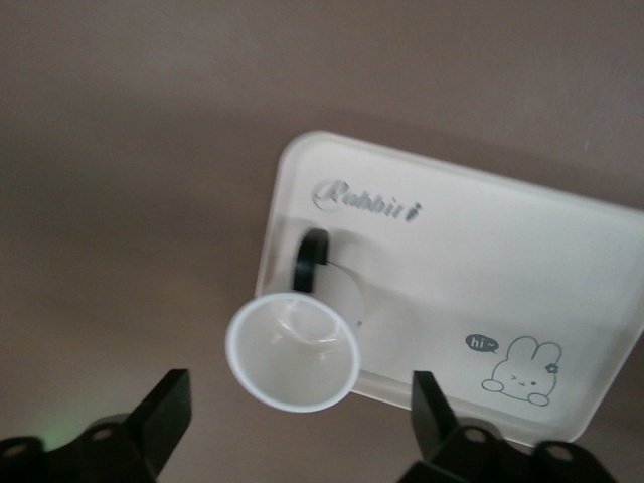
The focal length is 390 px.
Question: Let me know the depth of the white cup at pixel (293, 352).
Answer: Roughly 339 millimetres.

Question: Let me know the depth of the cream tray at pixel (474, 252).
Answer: Roughly 315 millimetres.

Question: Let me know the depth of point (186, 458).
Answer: Roughly 444 millimetres.

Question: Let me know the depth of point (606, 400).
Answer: Roughly 332 millimetres.

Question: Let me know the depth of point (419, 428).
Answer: Roughly 139 millimetres.

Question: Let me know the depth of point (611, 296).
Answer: Roughly 305 millimetres.

